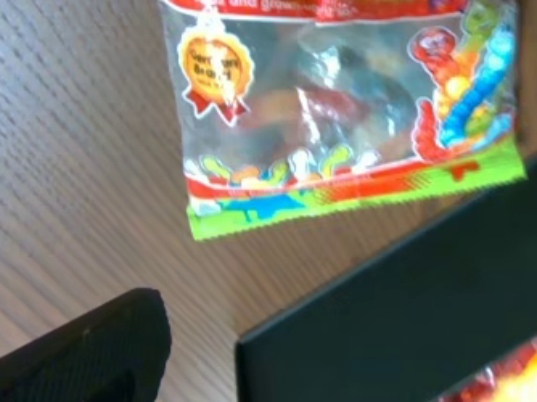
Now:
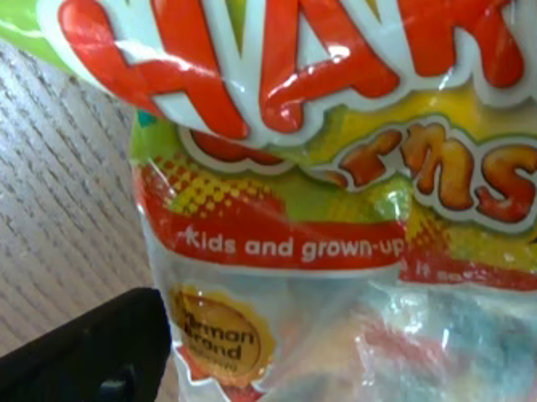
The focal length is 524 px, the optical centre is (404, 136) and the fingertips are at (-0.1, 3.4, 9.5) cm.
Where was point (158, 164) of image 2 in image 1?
out of view
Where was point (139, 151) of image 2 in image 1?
out of view
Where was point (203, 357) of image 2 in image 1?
[206, 86]
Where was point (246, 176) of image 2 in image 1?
out of view
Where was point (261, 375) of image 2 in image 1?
[243, 90]
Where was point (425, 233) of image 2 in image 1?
out of view
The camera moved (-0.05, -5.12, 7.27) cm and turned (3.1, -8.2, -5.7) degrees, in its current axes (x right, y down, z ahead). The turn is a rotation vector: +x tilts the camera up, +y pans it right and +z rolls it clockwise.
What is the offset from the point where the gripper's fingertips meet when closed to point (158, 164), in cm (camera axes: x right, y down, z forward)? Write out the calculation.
In image 1: out of view, so can't triangulate
Depth ~ 7.8 cm
Right of the camera = (x - centre x) * depth / focal length = (158 - 404) * 7.8 / 524 = -3.7 cm
Down from the camera = (y - centre y) * depth / focal length = (164 - 136) * 7.8 / 524 = 0.4 cm
From the fingertips = (right, down, depth) - fingertips = (-3.7, 0.4, 7.8) - (-0.1, 3.4, 9.5) = (-3.6, -3.0, -1.7) cm
If I closed now, would that point be between the fingertips? no
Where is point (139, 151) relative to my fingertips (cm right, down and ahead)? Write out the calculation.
In image 1: out of view, so can't triangulate
Depth ~ 7.9 cm
Right of the camera = (x - centre x) * depth / focal length = (139 - 404) * 7.9 / 524 = -4.0 cm
Down from the camera = (y - centre y) * depth / focal length = (151 - 136) * 7.9 / 524 = 0.2 cm
From the fingertips = (right, down, depth) - fingertips = (-4.0, 0.2, 7.9) - (-0.1, 3.4, 9.5) = (-3.9, -3.2, -1.6) cm
If I closed now, would that point be between the fingertips? no
